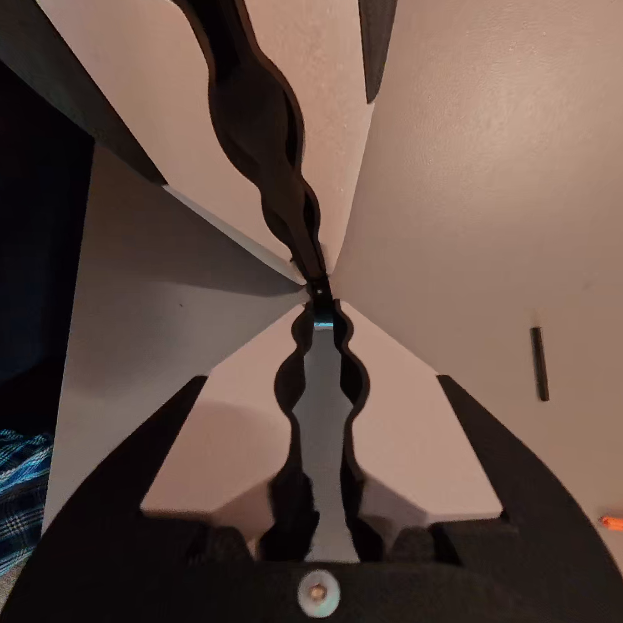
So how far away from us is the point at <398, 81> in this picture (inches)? 5.9
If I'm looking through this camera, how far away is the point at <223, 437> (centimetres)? 7.6
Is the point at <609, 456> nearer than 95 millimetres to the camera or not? No
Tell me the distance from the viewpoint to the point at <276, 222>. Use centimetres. 13.0
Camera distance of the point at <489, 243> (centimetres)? 15.0
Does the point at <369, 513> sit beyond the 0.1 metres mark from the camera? No
